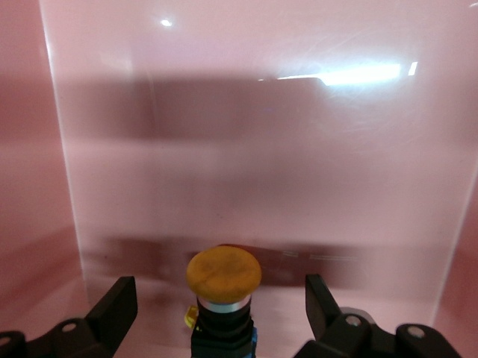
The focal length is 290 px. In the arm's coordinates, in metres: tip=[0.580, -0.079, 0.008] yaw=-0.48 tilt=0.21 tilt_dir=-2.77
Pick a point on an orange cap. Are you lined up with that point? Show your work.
Orange cap: pixel (222, 274)
Going straight down, the gripper lands at: (221, 285)
Error right in the picture ≈ 0.003 m
Error up in the picture ≈ 0.015 m
Picture right, in the arm's axes = (cos(yaw), sin(yaw)) = (cos(-0.48), sin(-0.48)) = (0.887, -0.462)
Picture up, in the arm's axes = (-sin(yaw), cos(yaw)) = (0.462, 0.887)
Move = error right × picture right + error up × picture up = 0.003 × (0.887, -0.462) + 0.015 × (0.462, 0.887) = (0.010, 0.012) m
Goal = tip + move = (0.580, -0.079) + (0.010, 0.012) = (0.590, -0.067) m
Length of the move = √(0.010² + 0.012²) = 0.016 m
Lined up (within 0.02 m)? 0.016 < 0.02, so yes
